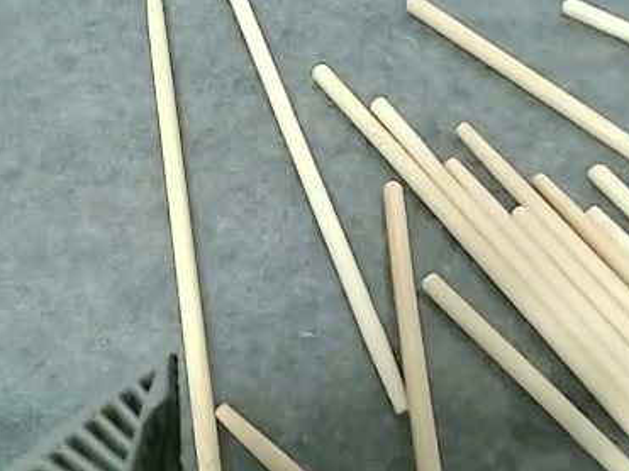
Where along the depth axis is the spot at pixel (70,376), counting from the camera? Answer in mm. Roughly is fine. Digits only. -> 160
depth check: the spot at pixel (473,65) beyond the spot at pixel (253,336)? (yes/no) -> yes
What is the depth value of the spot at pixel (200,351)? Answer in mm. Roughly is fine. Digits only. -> 163
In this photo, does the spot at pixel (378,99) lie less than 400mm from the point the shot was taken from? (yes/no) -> yes
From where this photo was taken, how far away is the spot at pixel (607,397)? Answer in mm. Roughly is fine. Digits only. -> 173
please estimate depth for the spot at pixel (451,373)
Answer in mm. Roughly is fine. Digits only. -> 172
